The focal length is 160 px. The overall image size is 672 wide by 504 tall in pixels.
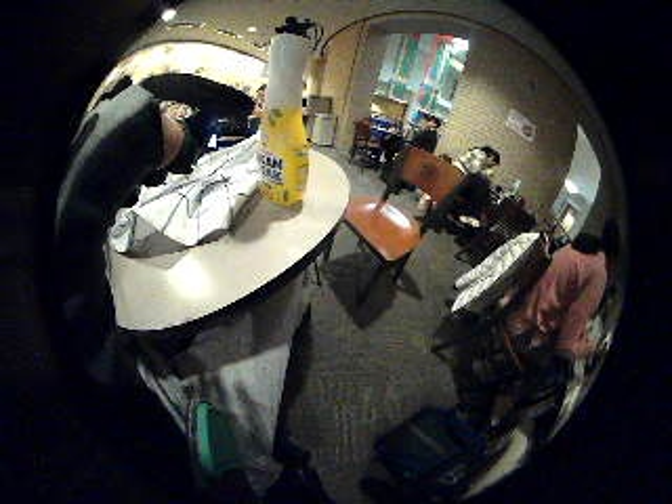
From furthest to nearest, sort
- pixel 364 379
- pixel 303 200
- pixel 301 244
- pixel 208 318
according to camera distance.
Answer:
pixel 364 379, pixel 303 200, pixel 301 244, pixel 208 318

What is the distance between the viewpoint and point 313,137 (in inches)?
116.03

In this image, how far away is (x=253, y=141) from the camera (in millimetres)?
380

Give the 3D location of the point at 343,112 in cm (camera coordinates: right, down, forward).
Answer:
(4.4, -252.5, 250.9)

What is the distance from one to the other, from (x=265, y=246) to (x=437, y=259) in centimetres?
155.5

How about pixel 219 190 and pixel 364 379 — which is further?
pixel 364 379

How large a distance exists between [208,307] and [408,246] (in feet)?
2.297

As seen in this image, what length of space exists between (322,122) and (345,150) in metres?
0.749

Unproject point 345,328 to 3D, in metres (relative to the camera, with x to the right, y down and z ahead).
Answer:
(0.024, 0.472, 0.803)

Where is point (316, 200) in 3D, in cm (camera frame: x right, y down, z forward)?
(-4.5, -7.7, 28.0)

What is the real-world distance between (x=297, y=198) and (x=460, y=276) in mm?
1629

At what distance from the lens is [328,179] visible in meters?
0.358

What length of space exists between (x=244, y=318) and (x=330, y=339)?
67.2cm

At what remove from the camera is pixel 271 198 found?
24.4 centimetres

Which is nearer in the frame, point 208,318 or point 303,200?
point 208,318

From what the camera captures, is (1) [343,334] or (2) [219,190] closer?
(2) [219,190]

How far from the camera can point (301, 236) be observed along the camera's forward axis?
0.208 metres

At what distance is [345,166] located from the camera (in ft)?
7.639

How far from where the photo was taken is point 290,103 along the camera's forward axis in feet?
0.509

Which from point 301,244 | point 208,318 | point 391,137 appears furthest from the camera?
point 391,137

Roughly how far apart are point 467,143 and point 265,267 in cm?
405.2

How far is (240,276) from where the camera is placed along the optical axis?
0.487 feet

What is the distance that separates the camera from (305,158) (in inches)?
8.28
